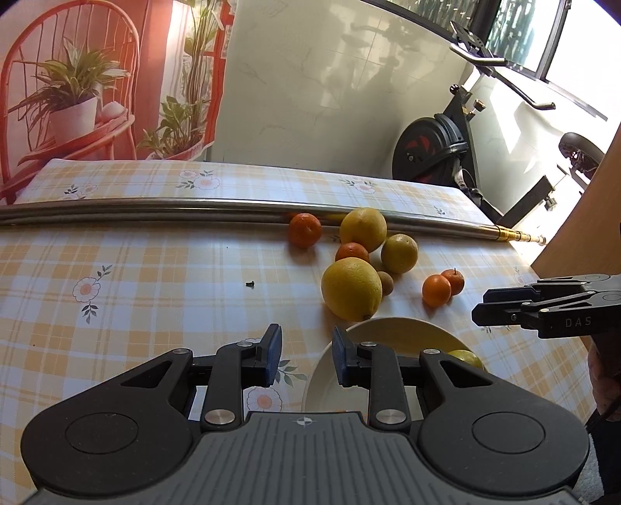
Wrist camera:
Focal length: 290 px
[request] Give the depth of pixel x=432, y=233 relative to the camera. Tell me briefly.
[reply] The depth of pixel x=432, y=233 is 0.430 meters.
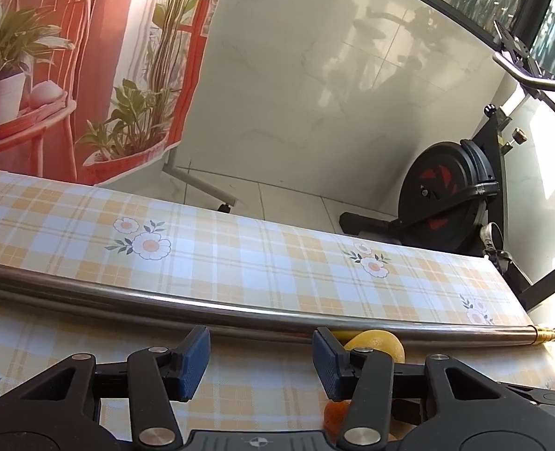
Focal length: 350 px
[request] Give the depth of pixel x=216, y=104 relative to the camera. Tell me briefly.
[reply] The depth of pixel x=216, y=104 is 1.224 meters.
